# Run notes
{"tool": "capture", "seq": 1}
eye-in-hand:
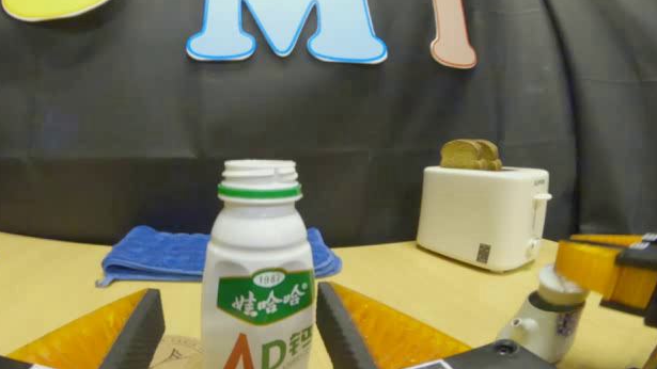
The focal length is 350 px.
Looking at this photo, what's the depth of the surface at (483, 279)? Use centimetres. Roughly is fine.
48 centimetres
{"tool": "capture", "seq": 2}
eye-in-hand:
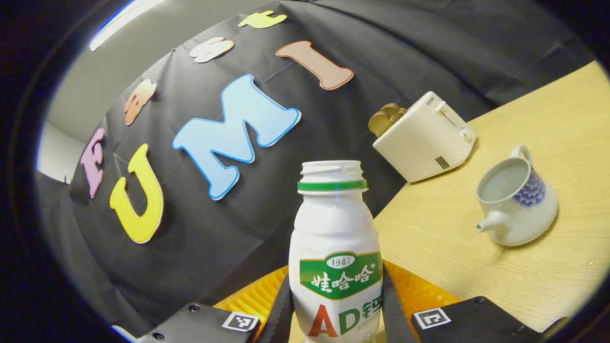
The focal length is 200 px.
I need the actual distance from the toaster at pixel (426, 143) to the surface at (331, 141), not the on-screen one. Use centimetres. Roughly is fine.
29 centimetres
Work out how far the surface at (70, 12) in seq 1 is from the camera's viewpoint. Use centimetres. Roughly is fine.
40 centimetres
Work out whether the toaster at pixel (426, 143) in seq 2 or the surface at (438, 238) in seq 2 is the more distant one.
the toaster at pixel (426, 143) in seq 2
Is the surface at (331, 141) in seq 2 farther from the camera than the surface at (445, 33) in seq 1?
no
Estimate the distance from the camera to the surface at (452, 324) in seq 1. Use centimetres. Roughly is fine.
36 centimetres
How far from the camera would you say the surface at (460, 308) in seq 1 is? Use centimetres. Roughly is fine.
39 centimetres
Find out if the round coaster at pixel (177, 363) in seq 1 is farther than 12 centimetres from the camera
yes
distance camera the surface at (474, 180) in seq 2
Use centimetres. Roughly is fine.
25 centimetres
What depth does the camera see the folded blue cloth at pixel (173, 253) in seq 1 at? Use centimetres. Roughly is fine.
47 centimetres
